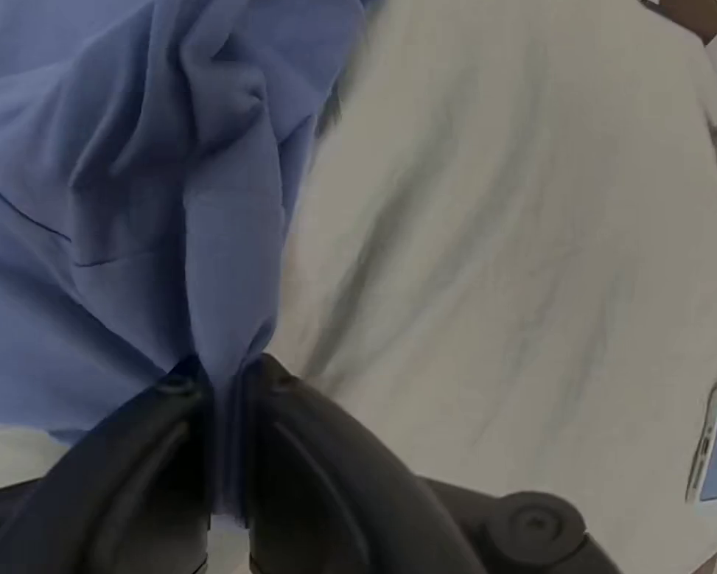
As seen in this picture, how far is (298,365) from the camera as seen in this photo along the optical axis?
0.149 meters

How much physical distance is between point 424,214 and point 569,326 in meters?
0.087

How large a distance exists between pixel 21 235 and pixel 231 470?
113mm

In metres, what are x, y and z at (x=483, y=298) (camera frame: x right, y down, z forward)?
(0.052, 0.006, 0.172)

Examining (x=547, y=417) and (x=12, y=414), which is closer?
(x=12, y=414)

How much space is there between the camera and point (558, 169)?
0.193 meters

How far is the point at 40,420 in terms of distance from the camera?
4.78 inches

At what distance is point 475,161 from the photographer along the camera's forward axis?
18.0 centimetres

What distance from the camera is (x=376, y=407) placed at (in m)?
0.155

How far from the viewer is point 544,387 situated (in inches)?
6.89

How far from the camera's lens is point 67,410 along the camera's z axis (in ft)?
0.409

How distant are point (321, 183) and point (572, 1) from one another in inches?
9.26

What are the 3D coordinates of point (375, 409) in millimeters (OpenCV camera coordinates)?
(8, 45, 154)

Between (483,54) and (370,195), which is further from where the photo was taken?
(483,54)

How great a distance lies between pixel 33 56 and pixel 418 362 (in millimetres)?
213

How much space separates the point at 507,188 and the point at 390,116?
62 millimetres

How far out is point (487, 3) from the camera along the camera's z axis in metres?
0.201

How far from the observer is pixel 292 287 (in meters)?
0.152

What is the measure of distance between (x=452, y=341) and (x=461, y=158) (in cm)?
7.7

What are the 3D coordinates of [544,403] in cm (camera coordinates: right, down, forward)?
(8.3, 5.3, 17.4)

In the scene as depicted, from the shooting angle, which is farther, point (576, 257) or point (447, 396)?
point (576, 257)
